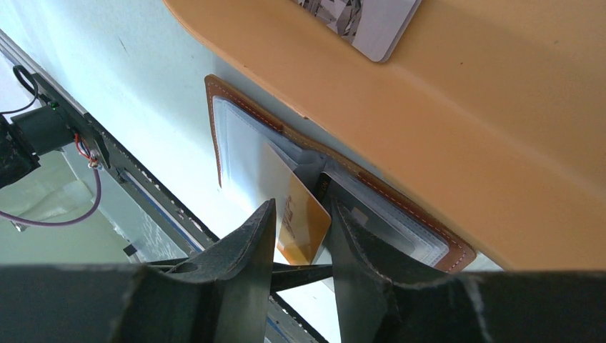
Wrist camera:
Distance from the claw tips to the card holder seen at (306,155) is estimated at 25 mm.
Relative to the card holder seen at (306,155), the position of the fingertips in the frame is lower.
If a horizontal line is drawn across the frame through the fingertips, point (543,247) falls below it.
